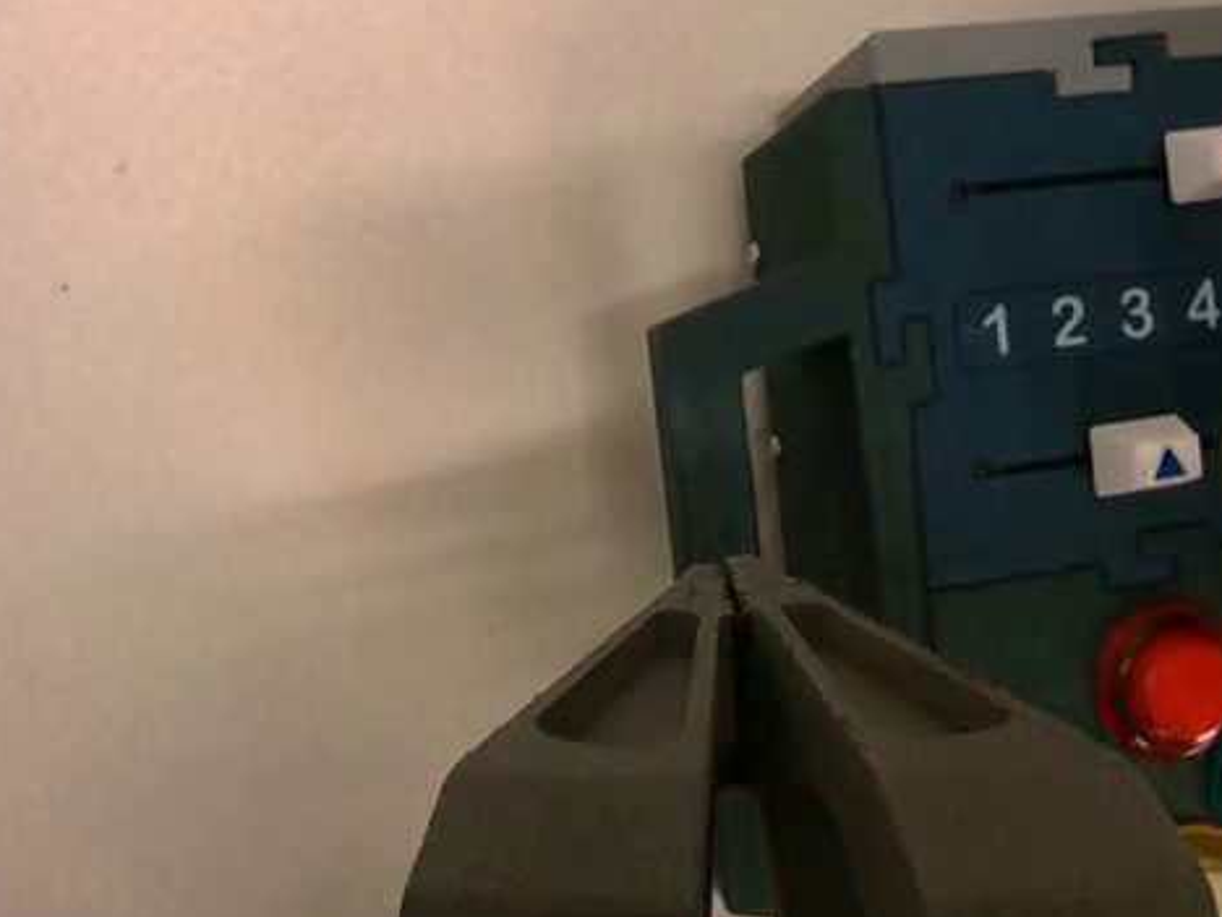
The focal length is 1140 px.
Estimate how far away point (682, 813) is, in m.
0.077
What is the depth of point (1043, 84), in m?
0.222
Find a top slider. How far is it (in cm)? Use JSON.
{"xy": [1220, 165], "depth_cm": 21.2}
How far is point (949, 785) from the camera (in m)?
0.080
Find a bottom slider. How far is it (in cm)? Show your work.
Position in the image: (1144, 458)
Edge pixels: (1089, 463), (1200, 447)
Size in pixels = sqrt((1200 - 1089)^2 + (463 - 447)^2) = 112 px
Physical size: about 2.0 cm
Distance = focal length * physical size / size in pixels = 1140 * 2.0 / 112 = 20.4 cm
